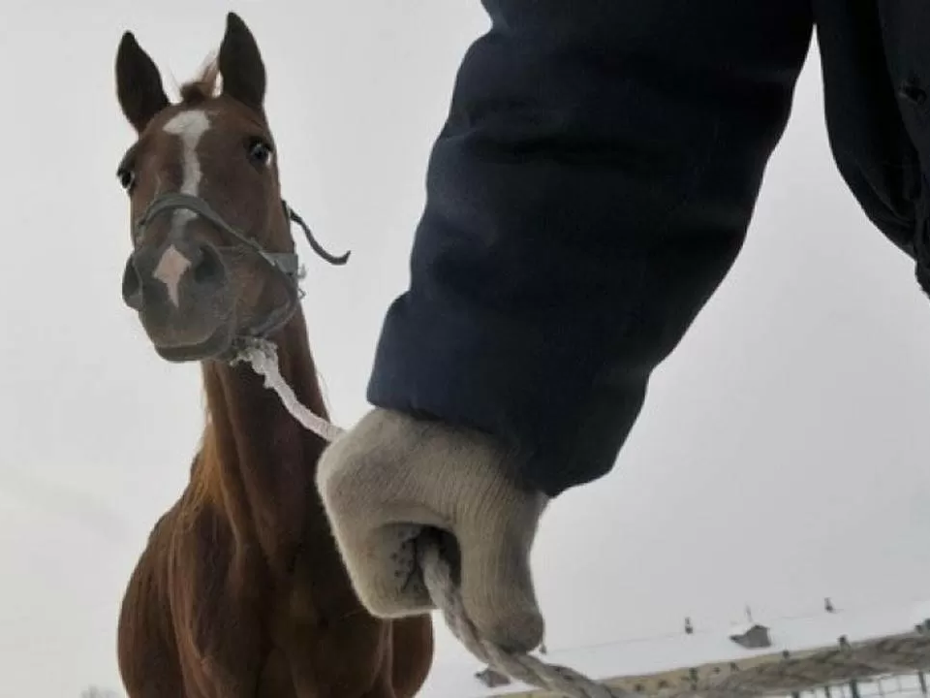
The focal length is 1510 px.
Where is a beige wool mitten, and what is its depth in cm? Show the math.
Location: (433, 495)
Endpoints: (341, 438), (542, 622)
Apparent span = sqrt((542 - 341)**2 + (622 - 438)**2) = 273 px
Actual span ~ 12.0 cm
Distance from the camera = focal length * actual span / apparent span = 1510 * 12.0 / 273 = 66.4 cm
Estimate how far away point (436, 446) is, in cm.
66.5
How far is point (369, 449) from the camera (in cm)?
66.8
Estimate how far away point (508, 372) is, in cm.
66.2
